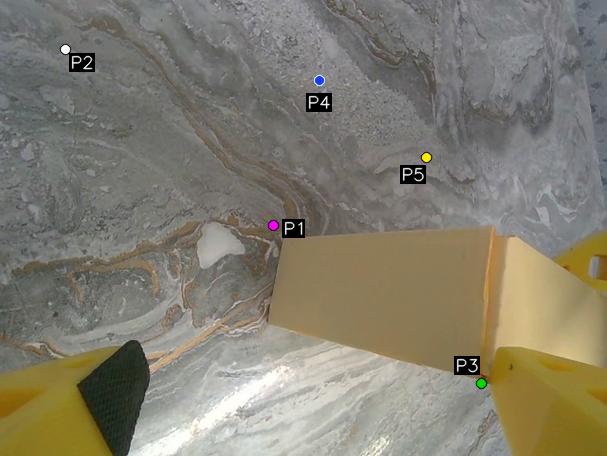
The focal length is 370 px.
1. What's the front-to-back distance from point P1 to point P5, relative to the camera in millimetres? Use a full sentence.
The camera's distance to point P5 is greater than its distance to point P1 by 81 mm.
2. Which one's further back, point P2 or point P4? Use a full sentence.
Between point P2 and point P4, the more distant from the lens is point P4.
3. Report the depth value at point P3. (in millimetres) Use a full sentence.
From the viewpoint of this photo, point P3 is 288 mm away.
